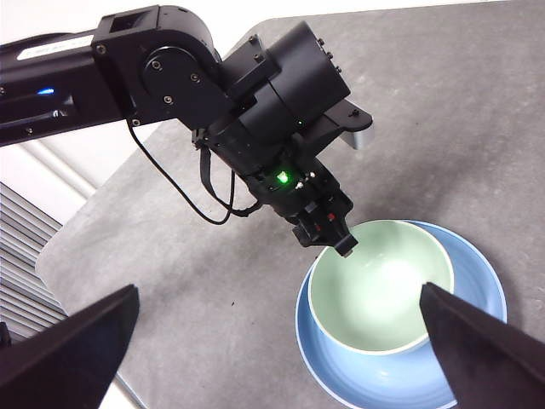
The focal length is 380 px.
Would you say the bowl at (379, 285) sits under 22 centimetres away from the camera?

No

Depth-wise, which is further back, the spot at pixel (219, 135) or the plate at (480, 290)?

The plate at (480, 290)

What depth does the camera see the spot at pixel (108, 232) at? (in cm) No need to be exact.

About 70 centimetres

Find the distance between the spot at pixel (348, 160) and the camera. (in cm) No need to be exact.

About 55 centimetres

is the spot at pixel (234, 109) closer than 60 centimetres to the camera

Yes

The spot at pixel (361, 45) is it farther from camera than the spot at pixel (30, 108)?

Yes

Looking at this photo, what's the depth of the spot at pixel (74, 171)? (in cm) No need to be exact.

About 142 centimetres

